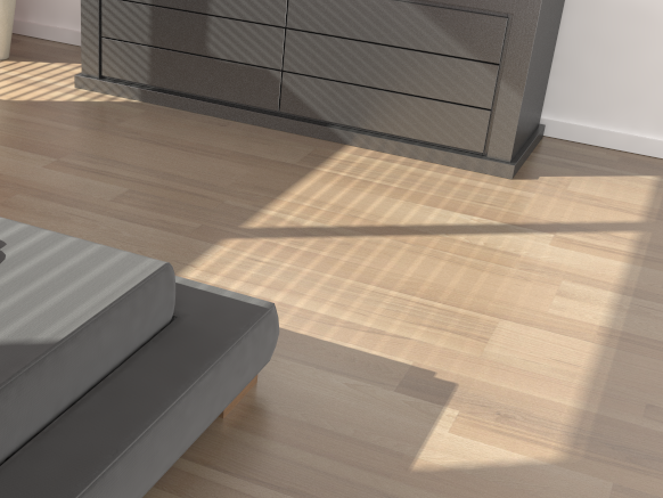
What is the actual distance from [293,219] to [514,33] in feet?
3.19

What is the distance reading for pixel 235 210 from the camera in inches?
117

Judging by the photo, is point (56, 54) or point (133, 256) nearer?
point (133, 256)

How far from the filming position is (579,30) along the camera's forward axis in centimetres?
378

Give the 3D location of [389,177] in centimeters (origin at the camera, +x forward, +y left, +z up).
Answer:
(337, -19, 23)

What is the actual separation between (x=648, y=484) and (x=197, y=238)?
1.36 meters

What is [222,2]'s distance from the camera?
3.63 metres

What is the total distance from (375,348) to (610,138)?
6.24 ft

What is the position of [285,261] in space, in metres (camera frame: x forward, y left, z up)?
(2.69, 0.12, -0.03)

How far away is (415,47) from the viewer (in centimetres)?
344

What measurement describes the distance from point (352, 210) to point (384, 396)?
103cm

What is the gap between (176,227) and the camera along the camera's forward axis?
283 centimetres

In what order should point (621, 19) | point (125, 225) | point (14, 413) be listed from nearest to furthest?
point (14, 413) < point (125, 225) < point (621, 19)

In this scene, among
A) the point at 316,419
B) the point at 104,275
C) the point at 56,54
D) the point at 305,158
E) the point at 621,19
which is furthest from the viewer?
the point at 56,54

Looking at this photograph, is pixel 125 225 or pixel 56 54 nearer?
pixel 125 225

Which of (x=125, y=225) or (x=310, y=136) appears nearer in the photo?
(x=125, y=225)

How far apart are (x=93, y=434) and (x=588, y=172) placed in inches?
96.2

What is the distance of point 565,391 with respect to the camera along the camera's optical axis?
2.23 metres

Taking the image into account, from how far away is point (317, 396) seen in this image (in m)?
2.11

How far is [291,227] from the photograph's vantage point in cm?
291

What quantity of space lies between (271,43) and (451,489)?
2.15m

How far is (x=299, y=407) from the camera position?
81.2 inches

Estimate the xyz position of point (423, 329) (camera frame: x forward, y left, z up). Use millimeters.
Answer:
(2424, -217, -193)
